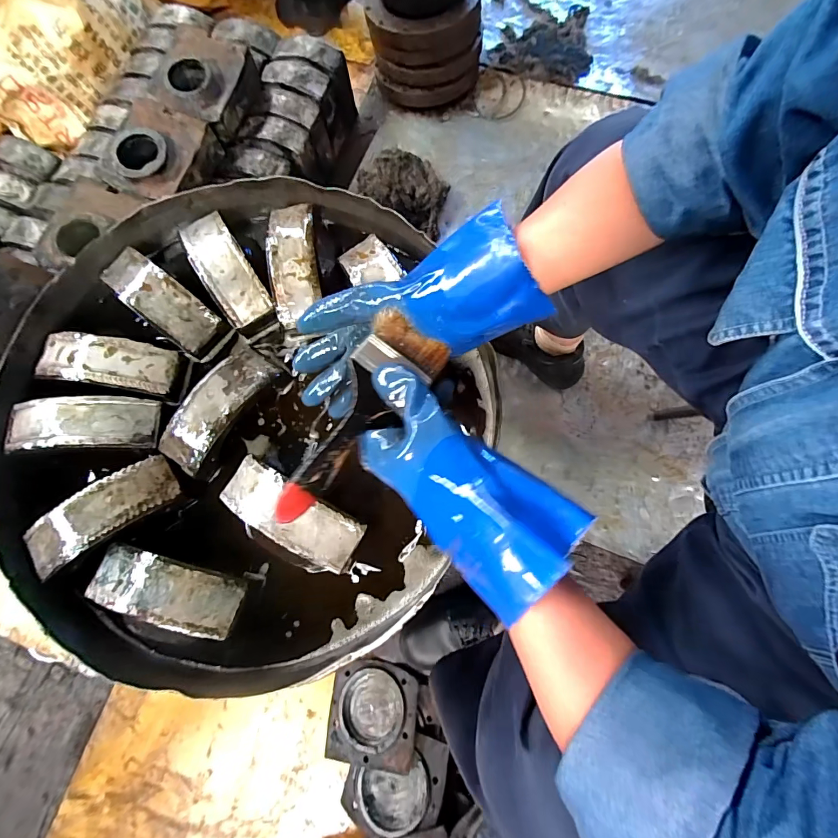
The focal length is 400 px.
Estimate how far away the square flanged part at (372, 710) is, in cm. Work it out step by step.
Edge pixels: (371, 660), (371, 769)
True size ≈ 19.9 cm
Apparent size = 769 - 660 = 109 px
Distance = focal length × true size / apparent size = 400 × 19.9 / 109 = 73.0 cm
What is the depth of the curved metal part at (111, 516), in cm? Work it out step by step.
Edge pixels: (29, 554), (171, 468)
True size ≈ 18.1 cm
Apparent size = √((171 - 29)² + (554 - 468)²) = 166 px
Distance = focal length × true size / apparent size = 400 × 18.1 / 166 = 43.6 cm
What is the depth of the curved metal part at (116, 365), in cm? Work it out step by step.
Edge pixels: (42, 352), (178, 373)
True size ≈ 17.0 cm
Apparent size = √((178 - 42)² + (373 - 352)²) = 138 px
Distance = focal length × true size / apparent size = 400 × 17.0 / 138 = 49.3 cm
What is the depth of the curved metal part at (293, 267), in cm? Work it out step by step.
Edge pixels: (279, 208), (293, 330)
True size ≈ 15.2 cm
Apparent size = √((293 - 279)² + (330 - 208)²) = 123 px
Distance = focal length × true size / apparent size = 400 × 15.2 / 123 = 49.4 cm
